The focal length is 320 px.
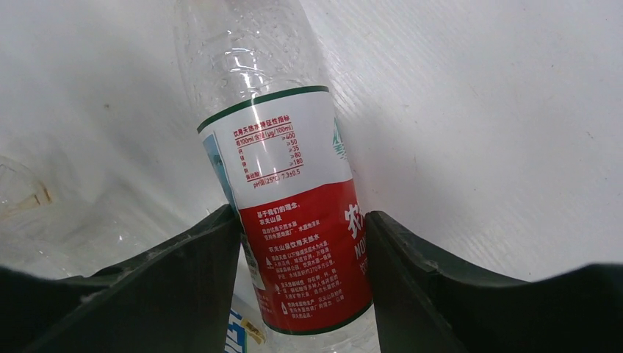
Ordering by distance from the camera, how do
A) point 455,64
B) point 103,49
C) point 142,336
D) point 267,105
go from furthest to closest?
point 103,49
point 455,64
point 267,105
point 142,336

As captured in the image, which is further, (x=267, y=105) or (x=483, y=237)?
(x=483, y=237)

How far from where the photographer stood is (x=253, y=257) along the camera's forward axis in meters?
0.126

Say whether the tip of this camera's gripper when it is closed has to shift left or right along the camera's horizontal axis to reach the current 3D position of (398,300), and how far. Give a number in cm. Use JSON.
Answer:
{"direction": "right", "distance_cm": 2.9}

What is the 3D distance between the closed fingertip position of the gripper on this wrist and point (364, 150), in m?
0.053

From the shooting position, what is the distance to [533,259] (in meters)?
0.173

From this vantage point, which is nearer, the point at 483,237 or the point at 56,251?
the point at 483,237

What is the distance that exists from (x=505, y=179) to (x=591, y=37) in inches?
3.18

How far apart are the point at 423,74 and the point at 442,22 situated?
1.10 inches

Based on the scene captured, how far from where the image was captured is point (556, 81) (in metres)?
0.161

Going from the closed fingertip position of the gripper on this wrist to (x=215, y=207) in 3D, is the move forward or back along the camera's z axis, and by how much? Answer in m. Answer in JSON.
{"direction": "forward", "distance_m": 0.041}

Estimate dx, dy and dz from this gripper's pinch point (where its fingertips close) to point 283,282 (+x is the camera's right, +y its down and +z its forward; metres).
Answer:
(-0.007, 0.023, -0.028)

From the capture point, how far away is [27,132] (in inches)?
7.81

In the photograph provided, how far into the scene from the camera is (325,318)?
4.75 inches

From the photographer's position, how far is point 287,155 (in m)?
0.116

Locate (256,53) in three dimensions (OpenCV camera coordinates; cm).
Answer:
(-2.9, -6.7, 17.3)

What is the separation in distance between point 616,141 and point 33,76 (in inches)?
13.10

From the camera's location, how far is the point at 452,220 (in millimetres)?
176

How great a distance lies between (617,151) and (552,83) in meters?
0.048

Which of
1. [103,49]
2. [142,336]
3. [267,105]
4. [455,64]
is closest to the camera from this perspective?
[142,336]

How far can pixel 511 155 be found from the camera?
6.62 inches

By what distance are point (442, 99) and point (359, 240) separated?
0.093m

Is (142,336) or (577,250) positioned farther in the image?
(577,250)

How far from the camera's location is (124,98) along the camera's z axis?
0.189m

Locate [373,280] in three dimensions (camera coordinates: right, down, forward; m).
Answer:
(0.026, 0.042, 0.128)

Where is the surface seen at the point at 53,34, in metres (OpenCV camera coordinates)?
(-0.154, -0.085, 0.189)

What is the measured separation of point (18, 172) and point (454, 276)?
258 mm
